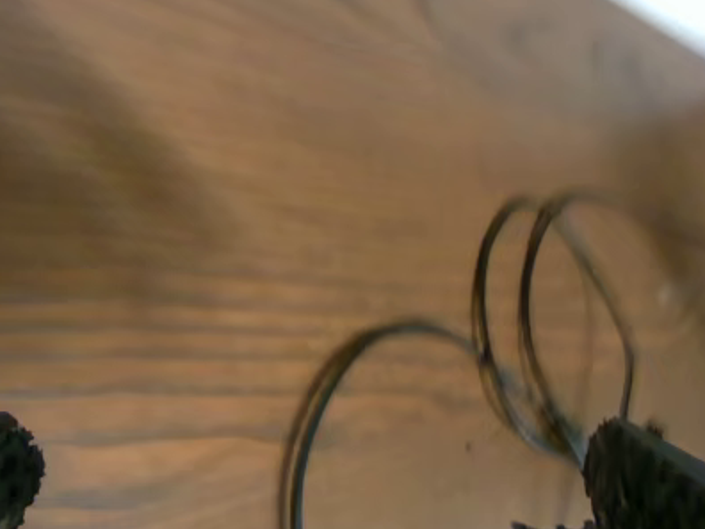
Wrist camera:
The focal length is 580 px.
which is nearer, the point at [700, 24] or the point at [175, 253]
point at [175, 253]
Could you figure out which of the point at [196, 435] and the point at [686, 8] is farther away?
point at [686, 8]
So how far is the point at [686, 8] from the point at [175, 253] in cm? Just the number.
69.3
